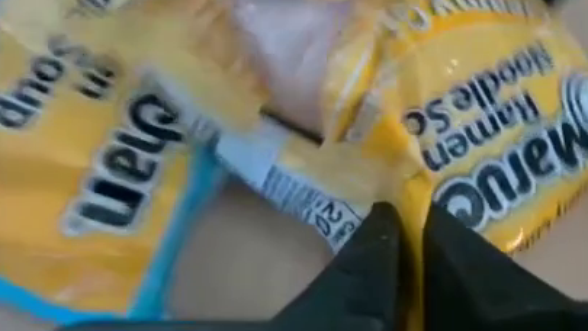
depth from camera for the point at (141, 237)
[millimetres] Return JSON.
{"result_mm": 105}
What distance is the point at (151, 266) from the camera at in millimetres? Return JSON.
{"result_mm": 104}
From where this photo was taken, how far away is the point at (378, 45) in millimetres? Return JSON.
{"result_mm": 116}
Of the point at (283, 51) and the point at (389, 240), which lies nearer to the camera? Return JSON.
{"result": "point at (389, 240)"}
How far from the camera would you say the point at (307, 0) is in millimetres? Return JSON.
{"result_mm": 118}
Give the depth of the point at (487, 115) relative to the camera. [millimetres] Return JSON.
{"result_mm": 120}
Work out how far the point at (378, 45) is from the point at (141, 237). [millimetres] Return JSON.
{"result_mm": 71}
